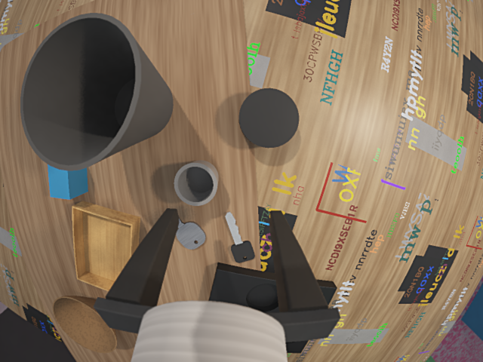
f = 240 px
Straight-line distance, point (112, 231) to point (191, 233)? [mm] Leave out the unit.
87

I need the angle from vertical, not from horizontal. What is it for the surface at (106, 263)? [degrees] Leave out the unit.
90

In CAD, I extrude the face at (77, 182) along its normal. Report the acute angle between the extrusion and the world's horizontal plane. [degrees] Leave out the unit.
0

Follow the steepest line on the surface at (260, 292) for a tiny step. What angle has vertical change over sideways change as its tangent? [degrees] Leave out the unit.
0

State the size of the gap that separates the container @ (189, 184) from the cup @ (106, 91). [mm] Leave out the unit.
35

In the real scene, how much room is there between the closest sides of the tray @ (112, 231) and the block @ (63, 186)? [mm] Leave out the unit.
11

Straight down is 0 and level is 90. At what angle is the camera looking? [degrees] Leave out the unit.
11

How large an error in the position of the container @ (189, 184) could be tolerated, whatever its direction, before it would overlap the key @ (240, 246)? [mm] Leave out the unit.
24

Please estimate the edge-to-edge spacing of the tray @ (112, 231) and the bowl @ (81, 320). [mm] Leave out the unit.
21

